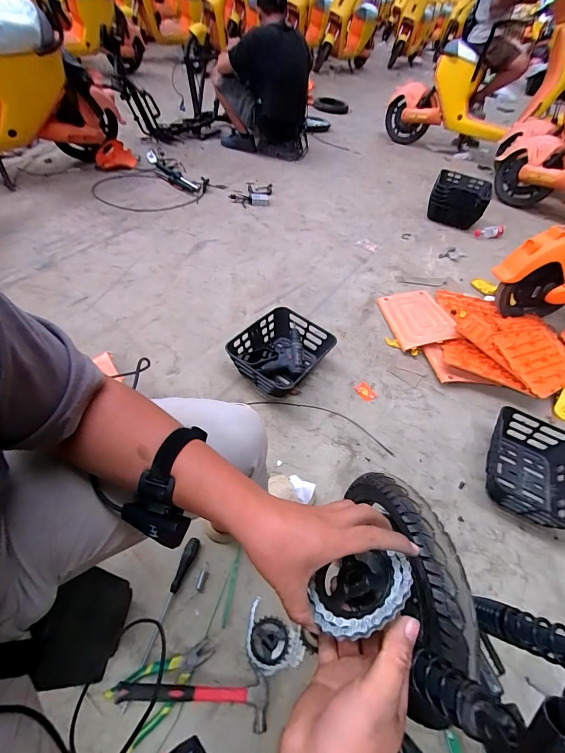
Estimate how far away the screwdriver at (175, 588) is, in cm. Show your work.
Edge pixels: (194, 538), (144, 668)
Physical size across the line of sight: about 28.9 cm
Size in pixels = sqrt((194 - 144)^2 + (668 - 538)^2) = 139 px
Focal length: about 340 px
Depth = focal length * physical size / size in pixels = 340 * 28.9 / 139 = 70.7 cm
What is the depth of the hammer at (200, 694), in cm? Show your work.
Edge pixels: (115, 686), (266, 719)
Physical size across the line of sight: about 28.5 cm
Size in pixels = sqrt((266 - 115)^2 + (719 - 686)^2) = 155 px
Depth = focal length * physical size / size in pixels = 340 * 28.5 / 155 = 62.5 cm
